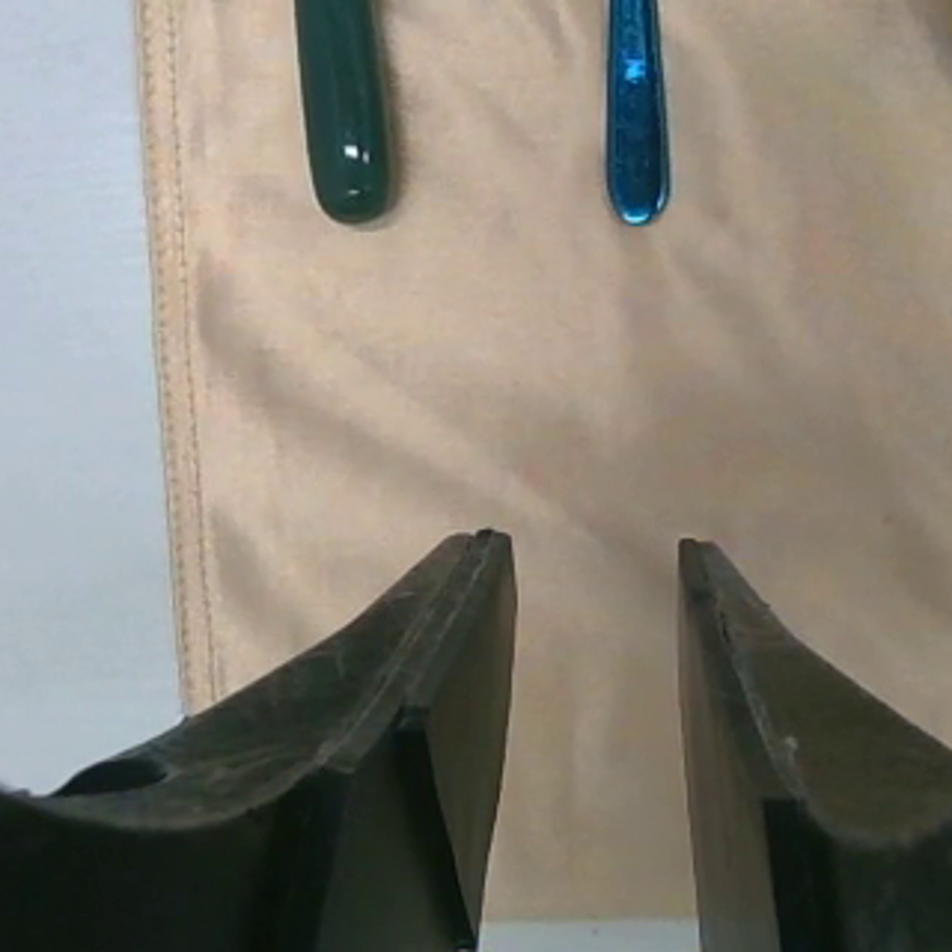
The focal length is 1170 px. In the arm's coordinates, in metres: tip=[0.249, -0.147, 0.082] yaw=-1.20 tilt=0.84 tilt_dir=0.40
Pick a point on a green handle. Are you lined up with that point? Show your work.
Green handle: pixel (337, 1)
Going straight down, the gripper lands at: (619, 494)
Offset right in the picture: about -0.050 m
Offset up in the picture: about 0.088 m
Picture right, in the arm's axes = (cos(yaw), sin(yaw)) = (cos(-1.20), sin(-1.20)) = (0.362, -0.932)
Picture up, in the arm's axes = (-sin(yaw), cos(yaw)) = (0.932, 0.362)
Move = offset right * picture right + offset up * picture up = -0.050 * (0.362, -0.932) + 0.088 * (0.932, 0.362) = (0.064, 0.078) m
Goal = tip + move = (0.249, -0.147) + (0.064, 0.078) = (0.313, -0.069) m
Length of the move = sqrt(0.064^2 + 0.078^2) = 0.101 m
Lined up (within 0.02 m)? 0.101 >= 0.02, so no
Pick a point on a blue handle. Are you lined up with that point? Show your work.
Blue handle: pixel (635, 1)
Going straight down, the gripper lands at: (619, 494)
Offset right in the picture: about 0.003 m
Offset up in the picture: about 0.090 m
Picture right, in the arm's axes = (cos(yaw), sin(yaw)) = (cos(-1.20), sin(-1.20)) = (0.362, -0.932)
Picture up, in the arm's axes = (-sin(yaw), cos(yaw)) = (0.932, 0.362)
Move = offset right * picture right + offset up * picture up = 0.003 * (0.362, -0.932) + 0.090 * (0.932, 0.362) = (0.085, 0.030) m
Goal = tip + move = (0.249, -0.147) + (0.085, 0.030) = (0.334, -0.117) m
Length of the move = sqrt(0.085^2 + 0.030^2) = 0.090 m
Lined up (within 0.02 m)? 0.090 >= 0.02, so no
